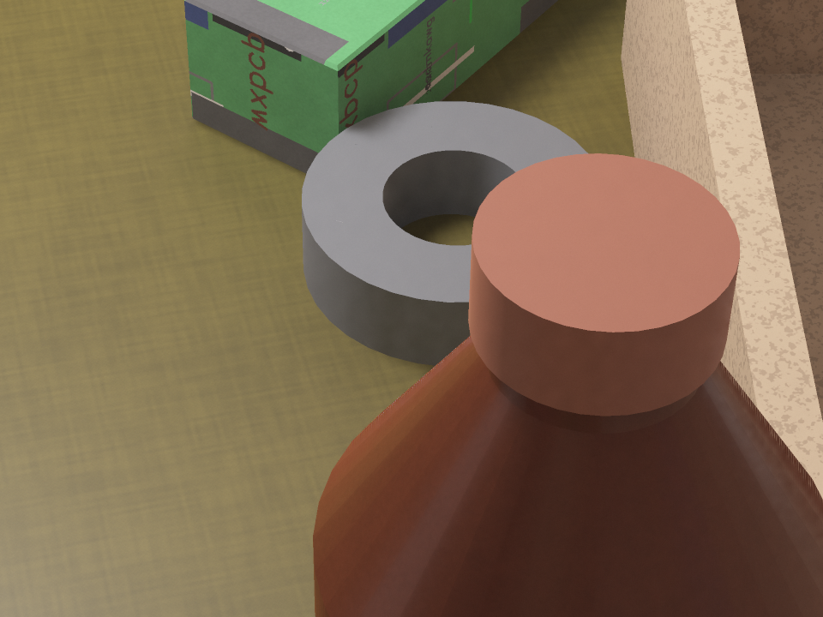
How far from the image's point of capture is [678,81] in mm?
453

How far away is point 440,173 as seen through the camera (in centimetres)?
50.2

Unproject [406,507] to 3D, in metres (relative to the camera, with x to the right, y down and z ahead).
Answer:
(-0.001, 0.024, 0.266)

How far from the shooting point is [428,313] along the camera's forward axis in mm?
465

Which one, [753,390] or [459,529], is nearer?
[459,529]

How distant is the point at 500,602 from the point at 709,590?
0.025 meters

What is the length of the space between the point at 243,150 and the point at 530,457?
283 millimetres

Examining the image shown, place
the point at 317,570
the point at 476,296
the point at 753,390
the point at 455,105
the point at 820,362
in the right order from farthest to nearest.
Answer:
the point at 455,105 > the point at 820,362 > the point at 753,390 > the point at 317,570 > the point at 476,296

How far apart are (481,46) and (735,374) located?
182 millimetres

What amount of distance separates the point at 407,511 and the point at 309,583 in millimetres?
169

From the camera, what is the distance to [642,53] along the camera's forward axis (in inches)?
20.14

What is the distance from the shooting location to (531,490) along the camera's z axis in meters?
0.255

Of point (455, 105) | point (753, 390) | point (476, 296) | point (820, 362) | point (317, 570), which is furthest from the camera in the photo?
point (455, 105)

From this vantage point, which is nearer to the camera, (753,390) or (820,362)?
(753,390)

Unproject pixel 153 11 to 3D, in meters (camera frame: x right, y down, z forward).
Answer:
(-0.066, -0.076, 0.566)

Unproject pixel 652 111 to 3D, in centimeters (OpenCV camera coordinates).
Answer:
(5.4, -4.4, 49.4)

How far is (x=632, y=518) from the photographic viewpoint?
0.254 m

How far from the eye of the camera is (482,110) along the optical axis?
1.666 ft

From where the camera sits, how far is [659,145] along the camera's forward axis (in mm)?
482

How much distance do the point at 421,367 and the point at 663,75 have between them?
8.1 centimetres

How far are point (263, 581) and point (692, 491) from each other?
0.617 feet

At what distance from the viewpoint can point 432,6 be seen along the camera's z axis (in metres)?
0.515
